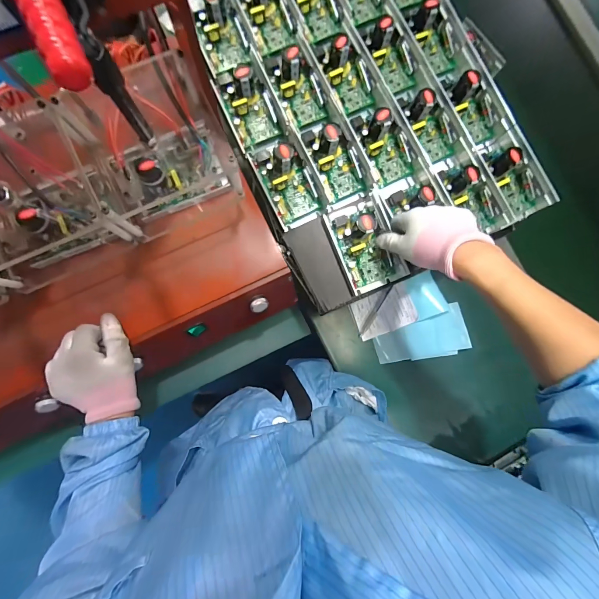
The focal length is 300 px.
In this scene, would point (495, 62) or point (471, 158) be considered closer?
point (471, 158)

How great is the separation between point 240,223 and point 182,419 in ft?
3.52

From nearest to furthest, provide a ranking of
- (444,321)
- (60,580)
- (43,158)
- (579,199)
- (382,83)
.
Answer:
(60,580) → (43,158) → (382,83) → (444,321) → (579,199)

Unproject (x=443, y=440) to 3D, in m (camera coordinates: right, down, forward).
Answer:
(0.275, 0.269, 0.582)

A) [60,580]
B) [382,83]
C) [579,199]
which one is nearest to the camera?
[60,580]

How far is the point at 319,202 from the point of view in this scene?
457mm

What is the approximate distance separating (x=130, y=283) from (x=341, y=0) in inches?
20.70

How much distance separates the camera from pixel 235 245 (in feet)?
1.50

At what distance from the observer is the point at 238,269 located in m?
0.46

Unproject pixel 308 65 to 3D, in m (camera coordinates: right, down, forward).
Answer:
(0.014, -0.353, 0.458)

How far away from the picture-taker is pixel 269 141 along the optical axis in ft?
1.55

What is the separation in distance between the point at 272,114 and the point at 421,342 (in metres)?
0.48

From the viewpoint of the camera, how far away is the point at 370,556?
167 millimetres

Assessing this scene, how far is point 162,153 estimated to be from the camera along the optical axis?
399 mm

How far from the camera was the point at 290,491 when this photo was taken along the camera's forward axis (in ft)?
0.69

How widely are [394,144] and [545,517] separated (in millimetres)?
474

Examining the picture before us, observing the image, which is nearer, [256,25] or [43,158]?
[43,158]

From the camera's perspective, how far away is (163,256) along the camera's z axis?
0.44 m

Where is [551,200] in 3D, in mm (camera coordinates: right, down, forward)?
(376, -148, 453)

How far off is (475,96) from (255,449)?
0.59 metres

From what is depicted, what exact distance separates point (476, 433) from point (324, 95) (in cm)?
65.1

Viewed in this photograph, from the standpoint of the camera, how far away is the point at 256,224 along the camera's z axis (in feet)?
1.47

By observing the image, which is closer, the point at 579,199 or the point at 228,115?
the point at 228,115
